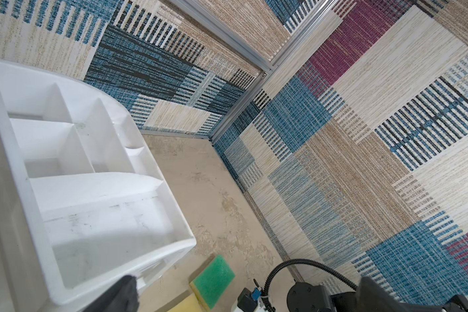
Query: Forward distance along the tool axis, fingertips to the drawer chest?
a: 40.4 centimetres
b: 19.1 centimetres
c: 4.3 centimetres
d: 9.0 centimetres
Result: d
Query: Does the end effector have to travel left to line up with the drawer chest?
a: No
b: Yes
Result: b
